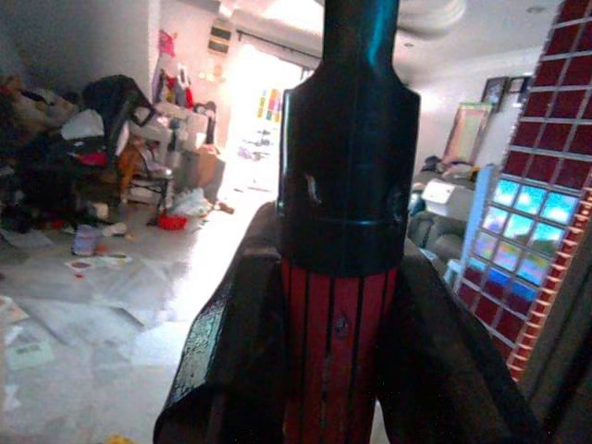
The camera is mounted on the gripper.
Operator: Pick the farther one: the point at [331, 293] or the point at [521, 203].
Robot: The point at [521, 203].
Operator: Looking at this photo, what's the depth of the point at [439, 293]?
Robot: 6.8 cm.
Operator: Which is farther out, the point at [268, 276] or the point at [544, 73]?
Robot: The point at [544, 73].
Operator: What distance separates the point at [346, 426] from the camera?
Robot: 7.3 cm.
Operator: Looking at this photo, what's the depth of the point at [499, 179]?
Robot: 70.3 cm.
Operator: Tell me how far it is between the point at [499, 179] and the point at [346, 426].
Robot: 73.6 cm.
Operator: How far apart are the point at [268, 276] and the point at [439, 293] in real space, point to point?
Robot: 3.1 cm.
